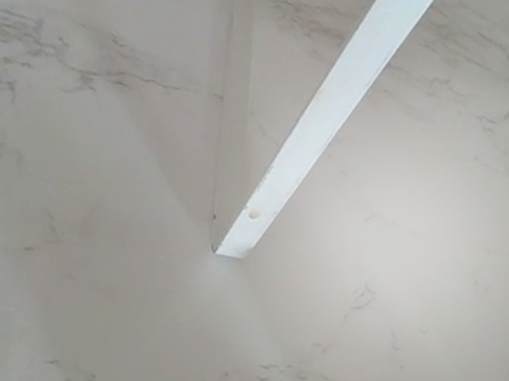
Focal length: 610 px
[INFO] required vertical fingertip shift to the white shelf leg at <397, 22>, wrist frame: up by 0.027 m
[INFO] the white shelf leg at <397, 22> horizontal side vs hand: right
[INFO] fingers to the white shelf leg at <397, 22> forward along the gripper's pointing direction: 0.059 m
